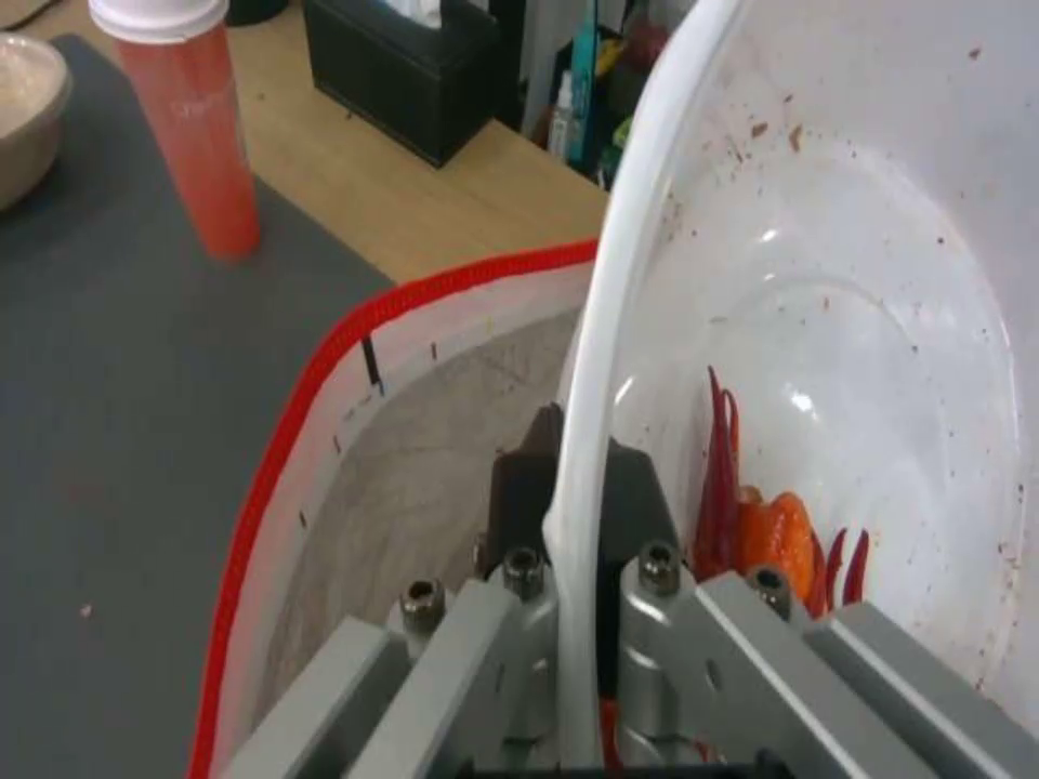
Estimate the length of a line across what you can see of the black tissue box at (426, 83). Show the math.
Real size ≈ 23.6 cm
Opposite edges: (315, 83), (502, 83)
Size in pixels = 502 − 315 = 187 px
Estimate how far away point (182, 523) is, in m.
0.396
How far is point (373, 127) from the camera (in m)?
0.649
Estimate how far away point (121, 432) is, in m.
0.422
